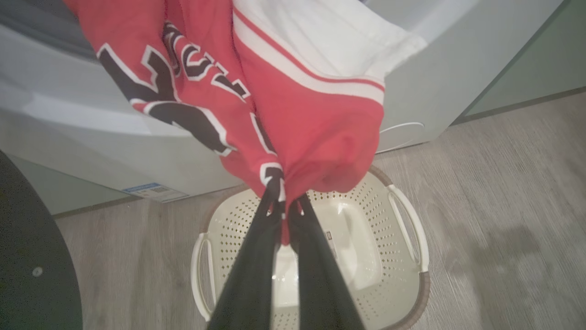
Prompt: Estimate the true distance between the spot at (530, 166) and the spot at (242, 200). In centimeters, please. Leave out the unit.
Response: 59.1

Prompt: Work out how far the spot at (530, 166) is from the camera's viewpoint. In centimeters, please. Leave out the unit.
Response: 44.7

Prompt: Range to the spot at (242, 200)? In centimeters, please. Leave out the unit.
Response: 40.5

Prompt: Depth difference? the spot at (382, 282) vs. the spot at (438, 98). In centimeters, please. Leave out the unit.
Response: 7.2

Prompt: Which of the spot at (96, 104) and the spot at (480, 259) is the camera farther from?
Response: spot at (480, 259)

